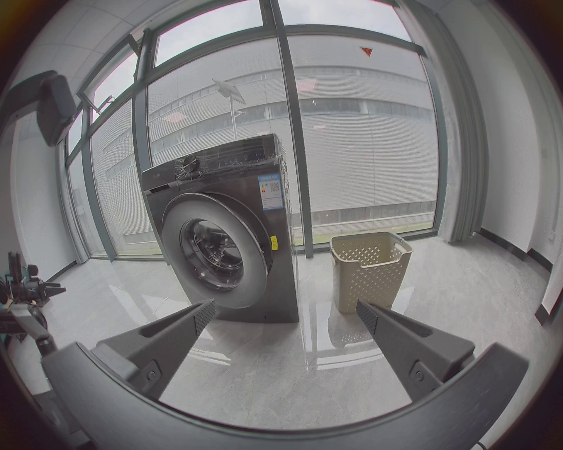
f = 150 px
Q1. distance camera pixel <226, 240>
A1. ~597 millimetres

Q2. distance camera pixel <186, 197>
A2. ~469 millimetres

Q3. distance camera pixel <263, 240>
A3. ~539 millimetres

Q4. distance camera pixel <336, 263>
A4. ~659 millimetres

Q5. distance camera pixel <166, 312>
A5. ~789 millimetres

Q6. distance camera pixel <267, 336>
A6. ~643 millimetres

